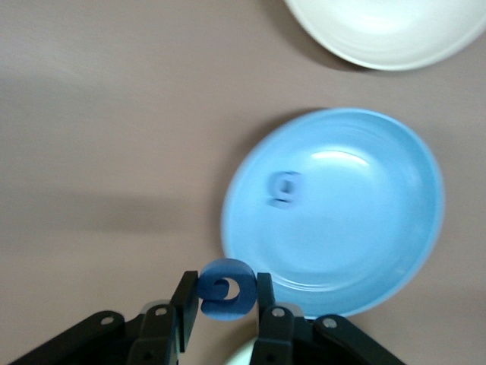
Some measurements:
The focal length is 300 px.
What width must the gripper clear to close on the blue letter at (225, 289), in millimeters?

30

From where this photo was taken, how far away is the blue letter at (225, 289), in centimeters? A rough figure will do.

15

